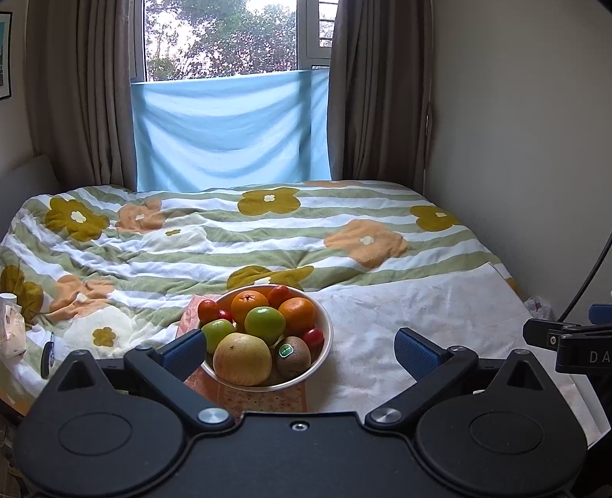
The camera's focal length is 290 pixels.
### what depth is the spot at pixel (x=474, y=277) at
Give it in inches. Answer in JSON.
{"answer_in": 21.7}

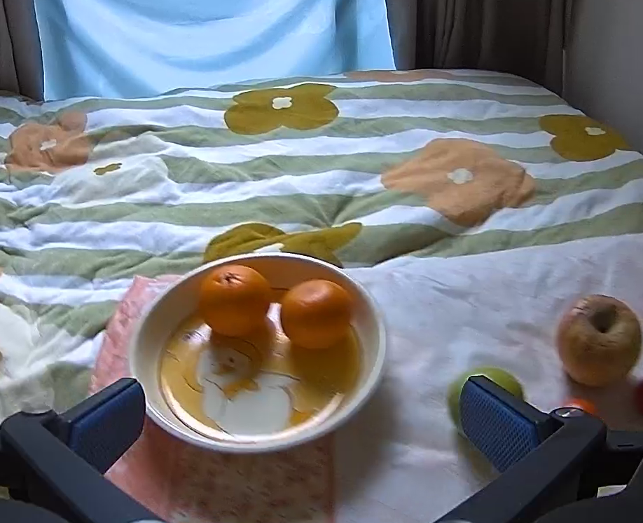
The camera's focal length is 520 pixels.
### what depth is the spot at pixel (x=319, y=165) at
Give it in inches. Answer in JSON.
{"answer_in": 39.9}

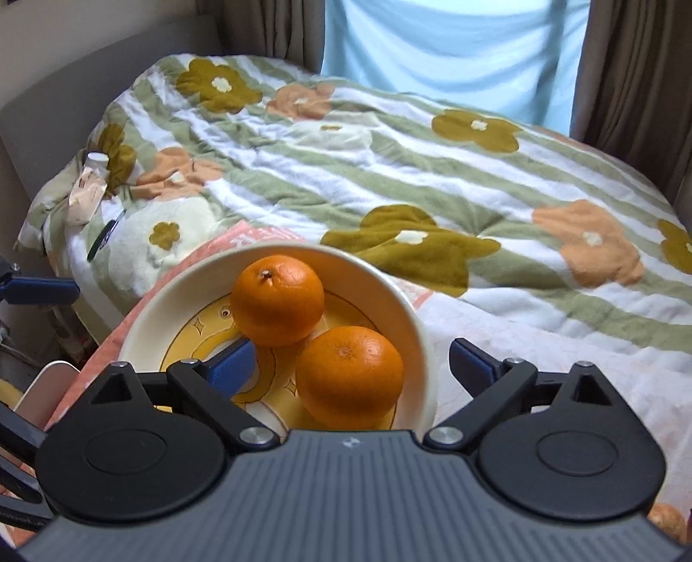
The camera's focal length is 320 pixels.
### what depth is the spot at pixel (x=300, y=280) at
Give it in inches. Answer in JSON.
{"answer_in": 7.6}

